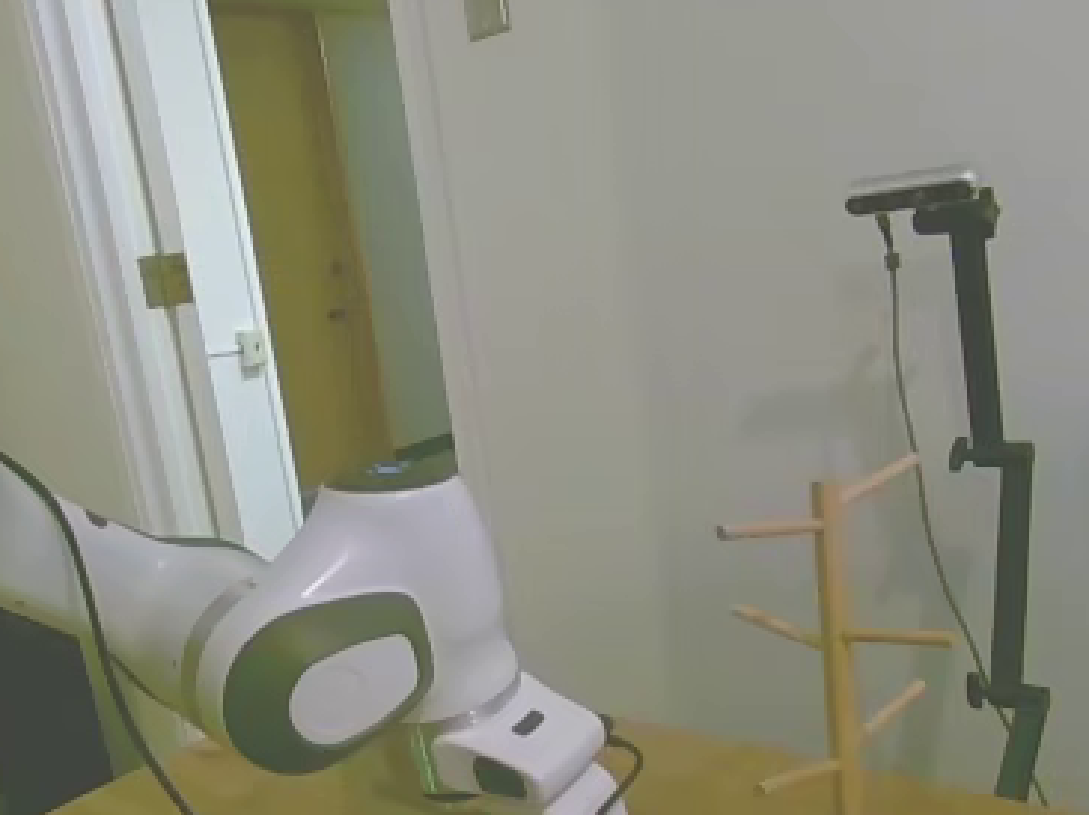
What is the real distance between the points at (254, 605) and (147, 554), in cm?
9.8
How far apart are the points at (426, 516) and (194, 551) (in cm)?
14.4
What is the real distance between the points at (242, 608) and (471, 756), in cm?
14.7
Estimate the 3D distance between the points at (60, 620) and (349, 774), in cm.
21.3
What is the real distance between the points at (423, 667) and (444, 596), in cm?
3.9
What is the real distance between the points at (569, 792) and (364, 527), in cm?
18.0
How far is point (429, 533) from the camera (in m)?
0.590
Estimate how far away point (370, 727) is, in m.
0.567
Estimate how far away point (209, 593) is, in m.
0.592
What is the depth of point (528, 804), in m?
0.619
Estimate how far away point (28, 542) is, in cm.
56.6
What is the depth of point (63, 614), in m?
0.592
